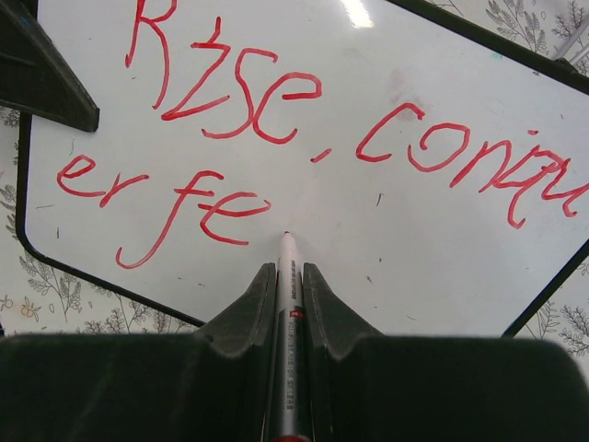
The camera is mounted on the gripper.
Distance of the point at (378, 297) from the lens?
19.0 centimeters
Given the point at (167, 145) and the point at (560, 331), return the one farther from the camera.
The point at (560, 331)
Depth-wise, how much farther is the point at (110, 101) than the point at (391, 17)?
2.7 centimeters
Taking depth into account, what's the distance between the point at (378, 297) and the point at (525, 137)?
10.1 centimeters
Find the distance between the point at (525, 137) and the camera.
15.6 centimeters
The point at (444, 226): more than 42 centimeters from the lens or not?
Nope
